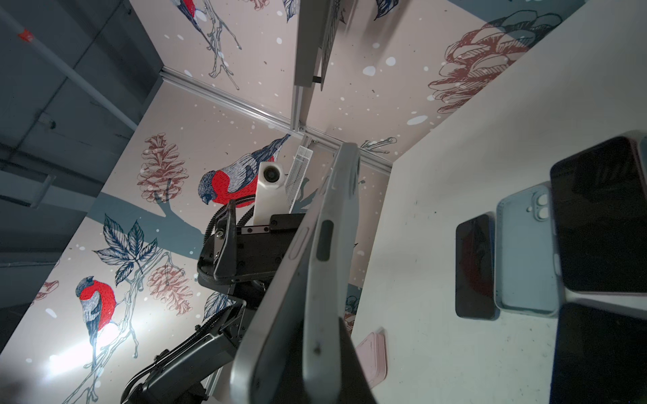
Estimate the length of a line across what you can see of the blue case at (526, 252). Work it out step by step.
True span ≈ 15.4 cm
Edge pixels: (525, 189), (527, 313)
Apparent span = sqrt((527 - 525)^2 + (313 - 189)^2) = 124 px
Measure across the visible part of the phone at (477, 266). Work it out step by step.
True span ≈ 5.9 cm
Edge pixels: (455, 268), (492, 266)
Apparent span = sqrt((492 - 455)^2 + (268 - 266)^2) = 37 px
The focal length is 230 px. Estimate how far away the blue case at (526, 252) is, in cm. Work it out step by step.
Depth = focal length * true span / apparent span = 230 * 15.4 / 124 = 28.6 cm
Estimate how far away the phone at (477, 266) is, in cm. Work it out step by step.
Depth = focal length * true span / apparent span = 230 * 5.9 / 37 = 36.7 cm
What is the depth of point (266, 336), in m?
0.073
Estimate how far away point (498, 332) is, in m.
0.293
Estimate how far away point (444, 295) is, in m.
0.404
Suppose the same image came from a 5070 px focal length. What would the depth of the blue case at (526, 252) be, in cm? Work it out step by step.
Depth = focal length * true span / apparent span = 5070 * 15.4 / 124 = 629.7 cm
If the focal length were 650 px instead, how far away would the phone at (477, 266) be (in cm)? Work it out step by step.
Depth = focal length * true span / apparent span = 650 * 5.9 / 37 = 103.6 cm
